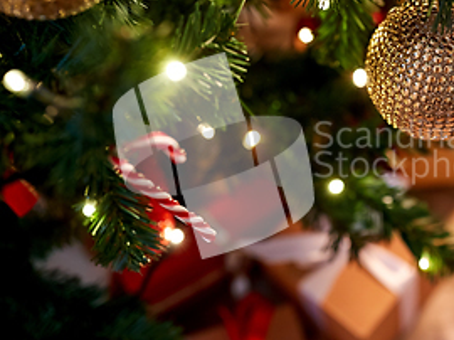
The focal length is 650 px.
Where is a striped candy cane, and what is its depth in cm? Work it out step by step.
Pixel: (155, 189)
Edges: (133, 142), (207, 241)
Span in pixels = sqrt((207 - 133)^2 + (241 - 142)^2) = 124 px
True span: about 6.9 cm
Distance = focal length * true span / span in pixels = 650 * 6.9 / 124 = 36.2 cm
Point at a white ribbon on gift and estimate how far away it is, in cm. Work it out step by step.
Pixel: (333, 266)
Edges: (244, 248), (417, 290)
Span in pixels = sqrt((417 - 244)^2 + (290 - 248)^2) = 178 px
True span: about 17.6 cm
Distance = focal length * true span / span in pixels = 650 * 17.6 / 178 = 64.3 cm
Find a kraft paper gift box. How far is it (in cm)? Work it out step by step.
Pixel: (347, 288)
Edges: (253, 244), (414, 320)
Span in pixels = sqrt((414 - 253)^2 + (320 - 244)^2) = 178 px
True span: about 17.4 cm
Distance = focal length * true span / span in pixels = 650 * 17.4 / 178 = 63.5 cm
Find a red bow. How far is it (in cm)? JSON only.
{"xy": [10, 189], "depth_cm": 39.6}
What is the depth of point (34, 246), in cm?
50.7
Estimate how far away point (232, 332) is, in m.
0.624
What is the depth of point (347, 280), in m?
0.632
